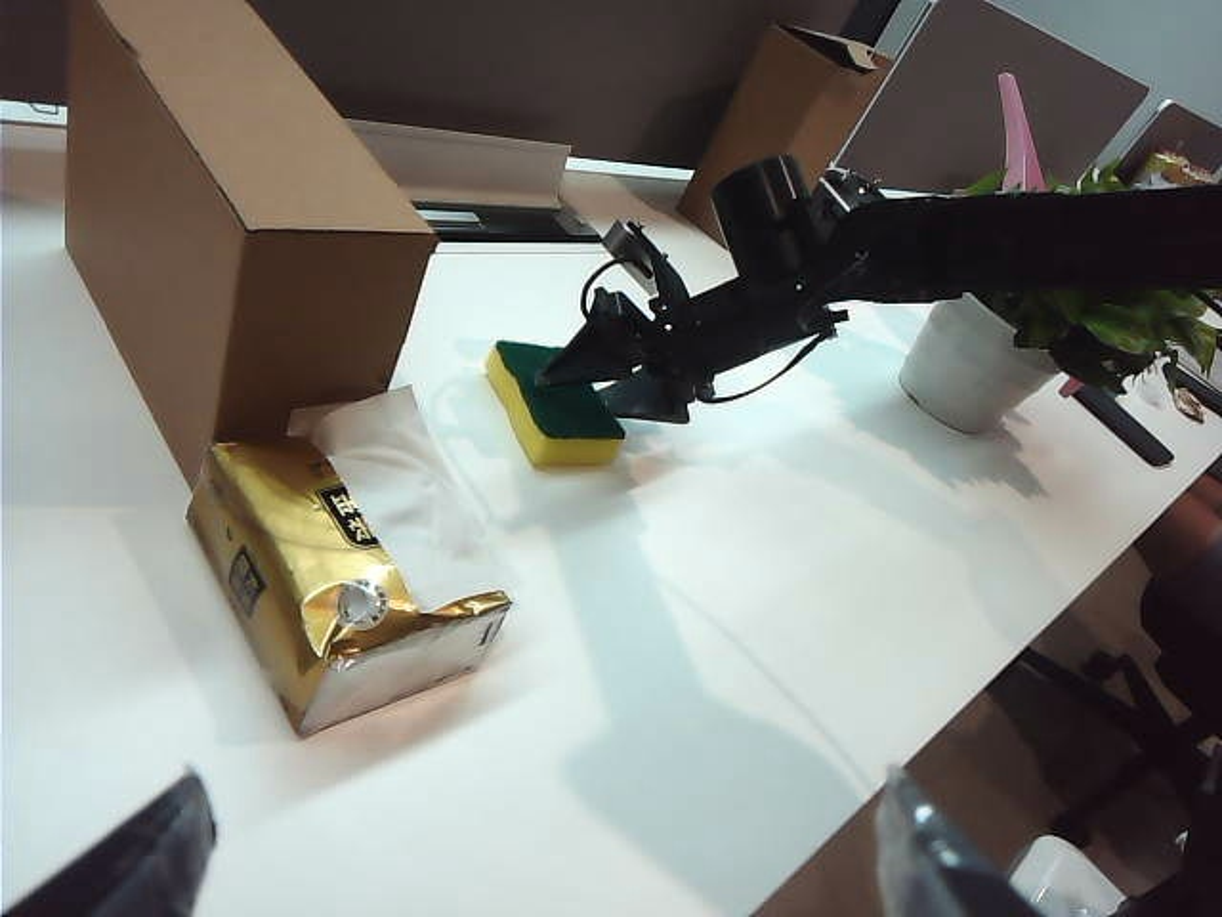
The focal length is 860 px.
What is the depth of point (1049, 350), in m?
0.86
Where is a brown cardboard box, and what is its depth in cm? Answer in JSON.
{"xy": [249, 249], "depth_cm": 36.1}
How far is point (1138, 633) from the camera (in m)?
2.56
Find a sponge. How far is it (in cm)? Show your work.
Pixel: (566, 425)
Opposite edges: (501, 342), (590, 464)
Size in the image = √((590 - 501)² + (464 - 342)²) = 151 px
Real size ≈ 11.4 cm
Distance = focal length × real size / size in the image = 860 × 11.4 / 151 = 64.9 cm
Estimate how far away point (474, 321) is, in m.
0.70
